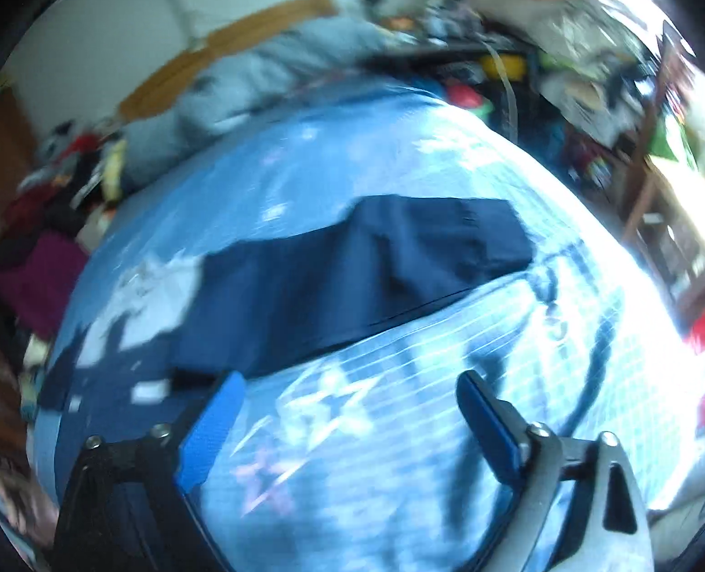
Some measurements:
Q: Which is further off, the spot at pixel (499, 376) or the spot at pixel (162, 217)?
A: the spot at pixel (162, 217)
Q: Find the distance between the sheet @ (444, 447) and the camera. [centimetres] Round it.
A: 16 centimeters
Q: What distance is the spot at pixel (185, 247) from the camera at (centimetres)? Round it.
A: 46 centimeters
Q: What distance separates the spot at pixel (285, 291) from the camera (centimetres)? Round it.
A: 28 centimeters
